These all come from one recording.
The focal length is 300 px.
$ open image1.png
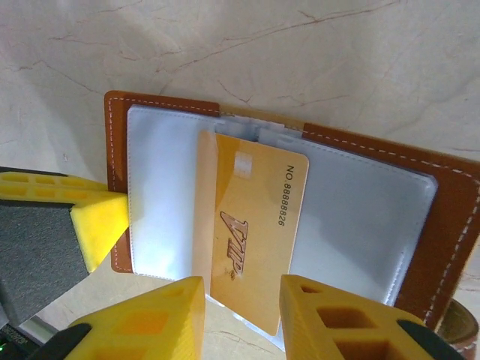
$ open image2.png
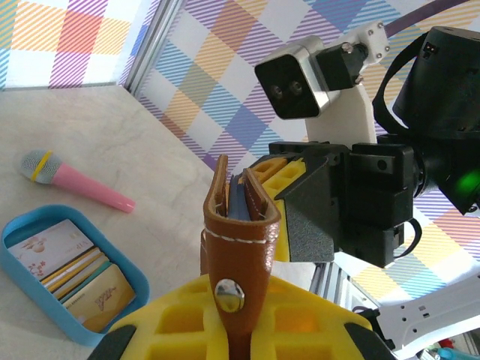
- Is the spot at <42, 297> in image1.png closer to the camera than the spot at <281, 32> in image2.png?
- Yes
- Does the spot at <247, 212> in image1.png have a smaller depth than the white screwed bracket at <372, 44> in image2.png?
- Yes
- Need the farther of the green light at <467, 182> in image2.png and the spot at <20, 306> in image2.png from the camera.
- The spot at <20, 306> in image2.png
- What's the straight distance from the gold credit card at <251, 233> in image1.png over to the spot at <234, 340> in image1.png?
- 83 mm
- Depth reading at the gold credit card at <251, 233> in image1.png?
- 126 mm
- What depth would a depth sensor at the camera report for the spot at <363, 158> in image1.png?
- 93 mm
